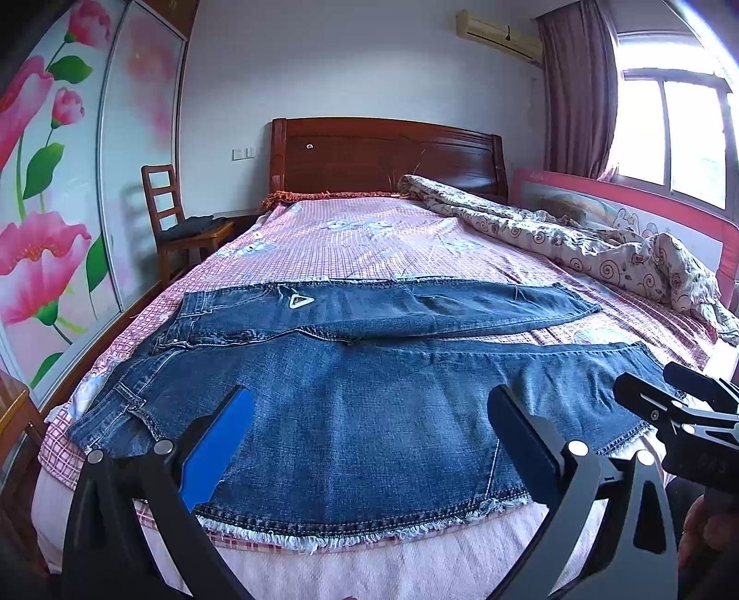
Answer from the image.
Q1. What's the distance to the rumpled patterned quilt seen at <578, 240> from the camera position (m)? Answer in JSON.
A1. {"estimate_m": 0.72}

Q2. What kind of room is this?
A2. a bedroom

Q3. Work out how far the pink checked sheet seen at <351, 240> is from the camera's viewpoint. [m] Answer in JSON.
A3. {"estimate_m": 0.87}

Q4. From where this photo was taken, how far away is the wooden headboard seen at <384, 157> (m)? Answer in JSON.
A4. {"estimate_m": 1.90}

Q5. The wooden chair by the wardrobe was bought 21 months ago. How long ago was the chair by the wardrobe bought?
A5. It was bought 21 months ago.

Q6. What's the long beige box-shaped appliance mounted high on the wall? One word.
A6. Airconditioner

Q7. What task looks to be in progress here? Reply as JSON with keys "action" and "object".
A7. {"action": "folding", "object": "jeans"}

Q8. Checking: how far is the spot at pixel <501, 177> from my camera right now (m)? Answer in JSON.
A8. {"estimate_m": 2.05}

